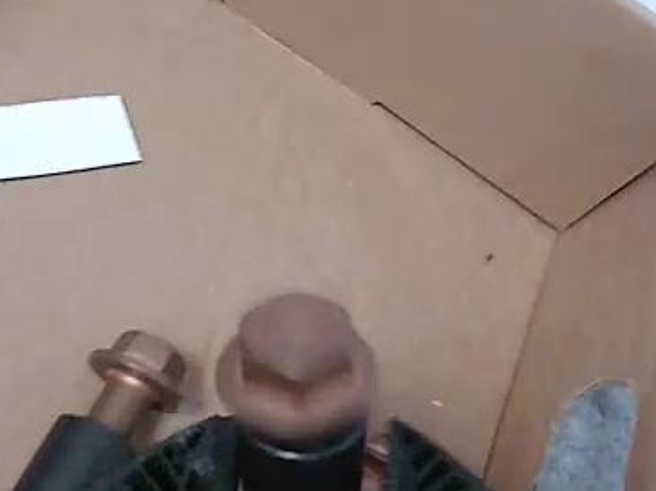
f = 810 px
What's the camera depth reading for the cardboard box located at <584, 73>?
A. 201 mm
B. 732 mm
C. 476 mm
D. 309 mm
A

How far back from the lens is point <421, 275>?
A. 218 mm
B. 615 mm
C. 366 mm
A

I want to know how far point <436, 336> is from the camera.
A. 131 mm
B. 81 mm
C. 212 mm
C

